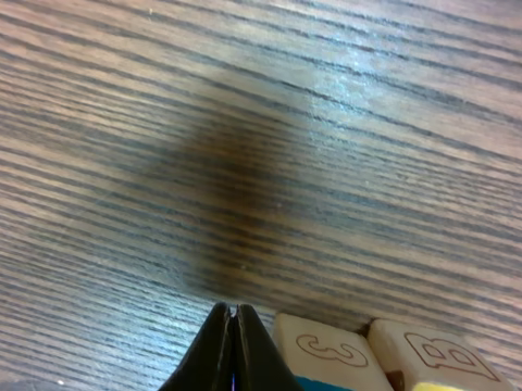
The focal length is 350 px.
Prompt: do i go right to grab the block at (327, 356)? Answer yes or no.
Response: yes

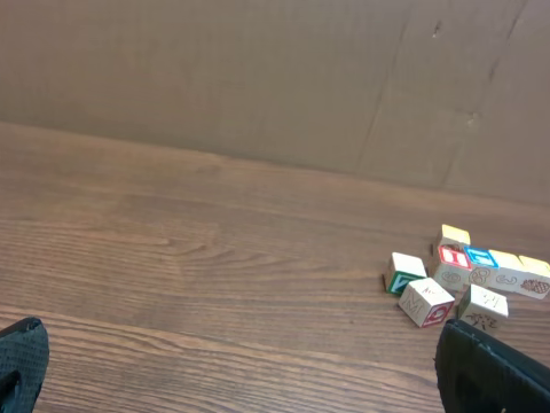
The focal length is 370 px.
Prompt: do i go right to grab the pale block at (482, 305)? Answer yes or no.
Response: yes

